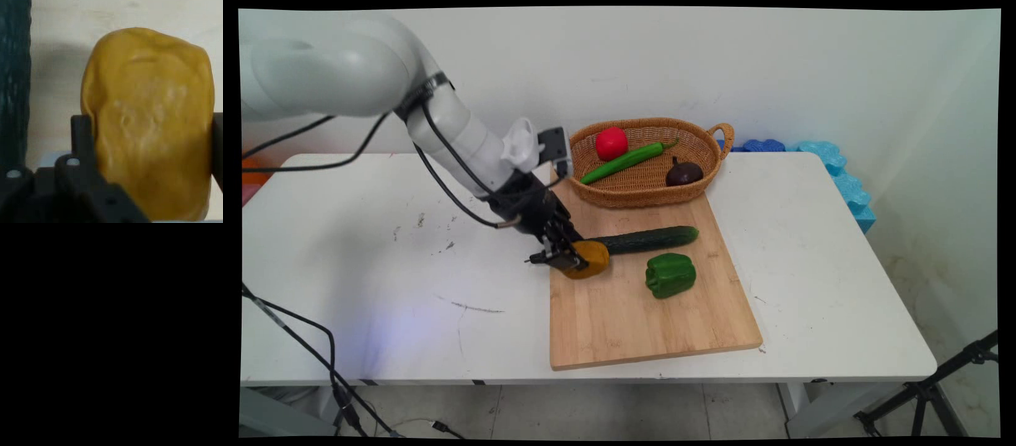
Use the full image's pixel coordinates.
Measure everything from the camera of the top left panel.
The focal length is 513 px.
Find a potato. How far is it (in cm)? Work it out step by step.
Pixel: (147, 107)
Edge pixels: (92, 121), (211, 126)
Apparent span = sqrt((211 - 92)^2 + (126 - 121)^2) = 119 px
Physical span: about 4.2 cm
Depth = focal length * physical span / apparent span = 513 * 4.2 / 119 = 18.1 cm
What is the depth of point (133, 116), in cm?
17.8
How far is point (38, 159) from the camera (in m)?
0.28
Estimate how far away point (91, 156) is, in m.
0.15
